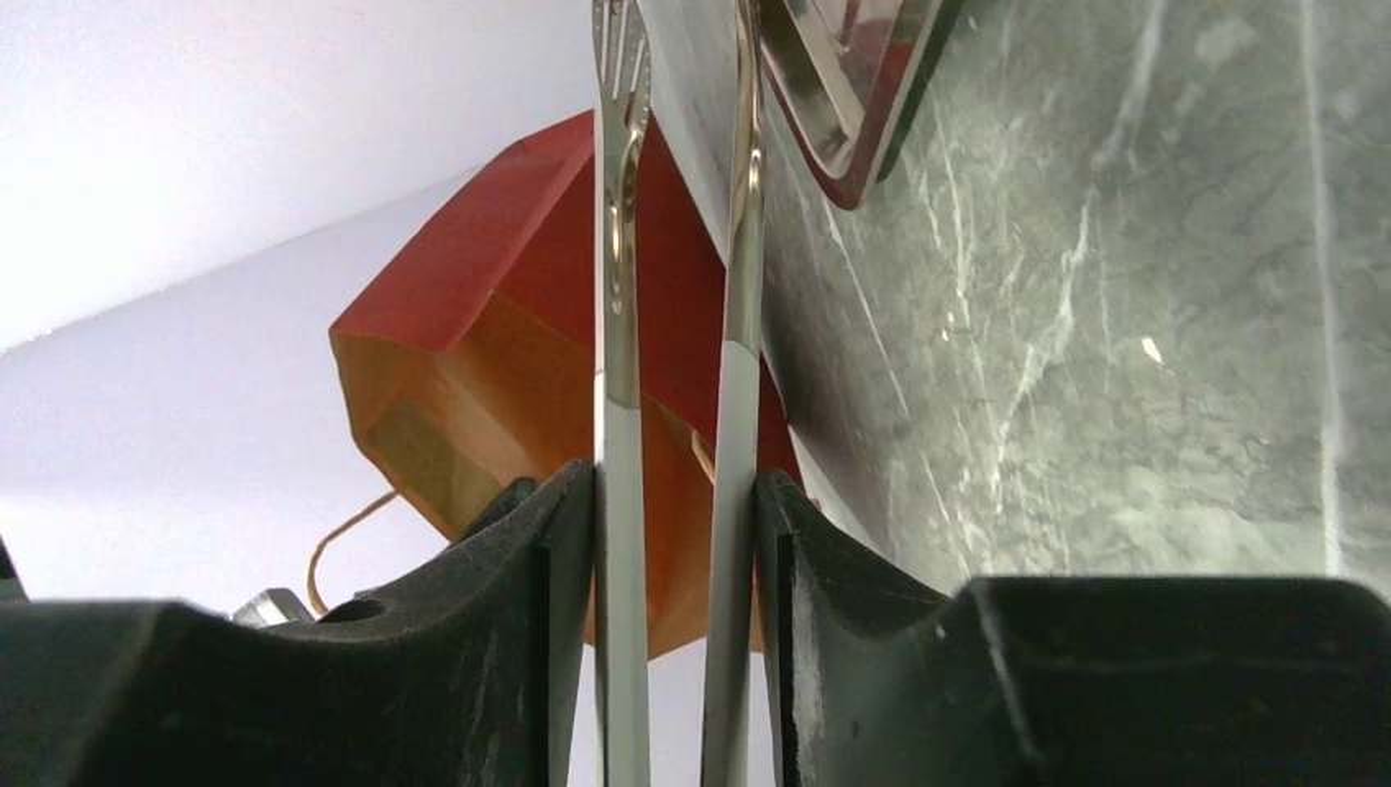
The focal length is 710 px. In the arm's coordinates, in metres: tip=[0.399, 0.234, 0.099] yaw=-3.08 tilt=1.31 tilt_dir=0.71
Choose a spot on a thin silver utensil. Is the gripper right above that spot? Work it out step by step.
Thin silver utensil: pixel (620, 632)
Spot straight below the gripper: (1079, 345)
Gap right in the picture ~ 0.021 m, after correcting for the viewing angle (in raw pixels, the point is left of the landing spot)
Gap up in the picture ~ 0.022 m, after correcting for the viewing angle (in raw pixels, the point is below the landing spot)
Picture right, in the arm's axes = (cos(yaw), sin(yaw)) = (cos(-3.08), sin(-3.08)) = (-0.998, -0.062)
Picture up, in the arm's axes = (-sin(yaw), cos(yaw)) = (0.062, -0.998)
Move = gap right * picture right + gap up * picture up = 0.021 * (-0.998, -0.062) + 0.022 * (0.062, -0.998) = (-0.020, -0.023) m
Goal = tip + move = (0.399, 0.234) + (-0.020, -0.023) = (0.379, 0.211) m
Length of the move = sqrt((-0.020)**2 + (-0.023)**2) = 0.030 m
Lined up (within 0.02 m)? 0.030 >= 0.02, so no
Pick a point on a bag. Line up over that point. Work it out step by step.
Bag: pixel (461, 336)
Spot straight below the gripper: (1079, 345)
Gap right in the picture ~ -0.089 m
Gap up in the picture ~ -0.174 m
Picture right, in the arm's axes = (cos(yaw), sin(yaw)) = (cos(-3.08), sin(-3.08)) = (-0.998, -0.062)
Picture up, in the arm's axes = (-sin(yaw), cos(yaw)) = (0.062, -0.998)
Move = gap right * picture right + gap up * picture up = -0.089 * (-0.998, -0.062) + (-0.174) * (0.062, -0.998) = (0.078, 0.179) m
Goal = tip + move = (0.399, 0.234) + (0.078, 0.179) = (0.477, 0.413) m
Length of the move = sqrt(0.078**2 + 0.179**2) = 0.195 m
Lined up to begin with (within 0.02 m)? 0.195 >= 0.02, so no
